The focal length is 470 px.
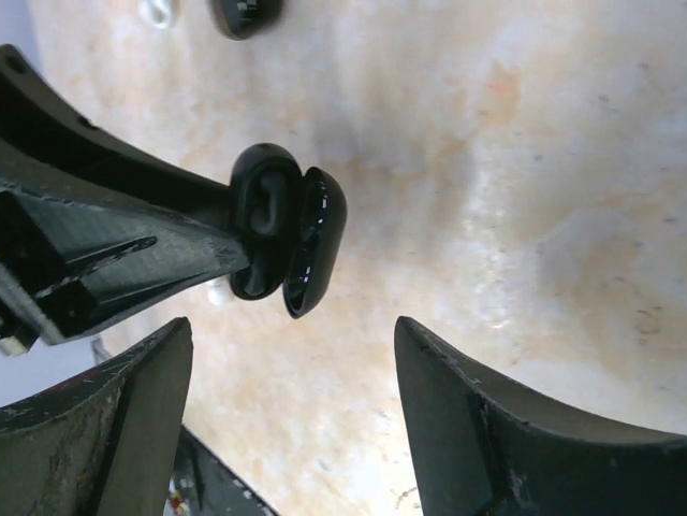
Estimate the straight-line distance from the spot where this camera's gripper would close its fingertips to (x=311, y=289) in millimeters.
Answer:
29

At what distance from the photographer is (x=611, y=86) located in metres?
0.132

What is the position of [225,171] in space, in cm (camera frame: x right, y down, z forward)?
(-7.7, -5.6, 29.7)

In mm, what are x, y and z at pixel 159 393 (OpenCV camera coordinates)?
(-44, 32, 107)

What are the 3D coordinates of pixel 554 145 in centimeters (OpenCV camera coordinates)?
(6.4, -3.4, 14.7)

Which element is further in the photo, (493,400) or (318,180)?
(318,180)

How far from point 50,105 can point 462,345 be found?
18.9cm

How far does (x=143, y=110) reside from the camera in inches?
14.89

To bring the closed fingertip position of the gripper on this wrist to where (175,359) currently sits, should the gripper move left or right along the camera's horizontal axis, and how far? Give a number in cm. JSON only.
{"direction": "left", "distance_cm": 2.9}

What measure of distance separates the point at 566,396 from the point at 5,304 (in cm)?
20.2

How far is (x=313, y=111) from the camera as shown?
22.3cm

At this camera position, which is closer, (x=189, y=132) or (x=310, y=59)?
(x=310, y=59)

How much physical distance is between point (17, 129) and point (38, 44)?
589mm

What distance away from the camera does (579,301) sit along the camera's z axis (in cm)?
15.1

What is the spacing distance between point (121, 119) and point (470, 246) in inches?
14.83

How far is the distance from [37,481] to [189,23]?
302mm

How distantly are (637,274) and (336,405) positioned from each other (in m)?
0.171

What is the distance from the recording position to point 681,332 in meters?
0.133

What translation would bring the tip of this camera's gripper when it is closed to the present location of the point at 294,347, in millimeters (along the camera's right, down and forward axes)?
(-14, 33, 134)

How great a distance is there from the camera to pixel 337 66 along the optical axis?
20.5 cm

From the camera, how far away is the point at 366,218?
0.697ft

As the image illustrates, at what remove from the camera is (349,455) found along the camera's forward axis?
26.3 cm

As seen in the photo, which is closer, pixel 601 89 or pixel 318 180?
pixel 601 89

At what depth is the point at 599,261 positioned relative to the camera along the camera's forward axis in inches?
5.69

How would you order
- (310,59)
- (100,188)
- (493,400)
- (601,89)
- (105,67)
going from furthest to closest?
(105,67) > (310,59) > (100,188) > (601,89) > (493,400)

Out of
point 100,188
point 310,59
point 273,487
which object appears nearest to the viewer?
point 100,188

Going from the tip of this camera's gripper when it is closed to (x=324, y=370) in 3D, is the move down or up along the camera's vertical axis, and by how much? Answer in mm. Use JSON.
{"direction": "down", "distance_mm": 42}
